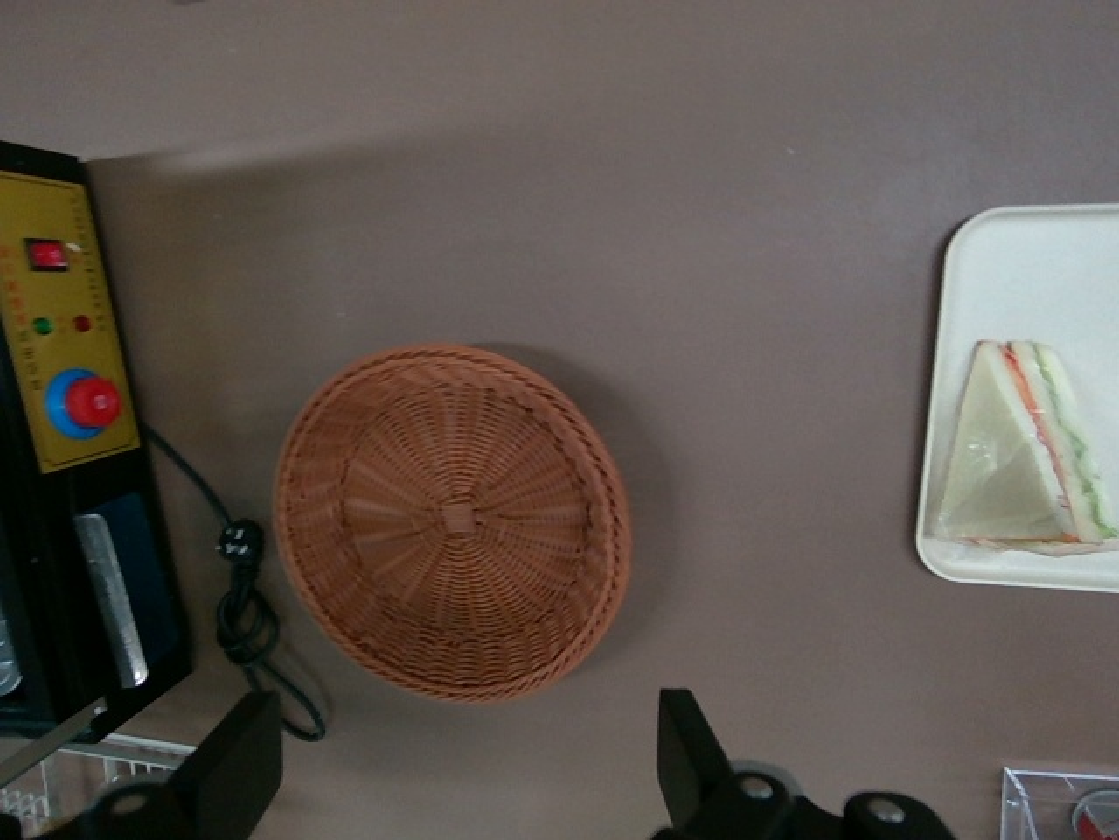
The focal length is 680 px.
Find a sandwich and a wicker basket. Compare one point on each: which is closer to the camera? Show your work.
Sandwich: pixel (1023, 489), depth ≈ 47.9 cm
Wicker basket: pixel (451, 511), depth ≈ 56.9 cm
Comparison: 47.9 < 56.9
Closer to the camera: sandwich
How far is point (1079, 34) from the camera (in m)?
0.426
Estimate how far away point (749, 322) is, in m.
0.502
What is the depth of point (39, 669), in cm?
53.7
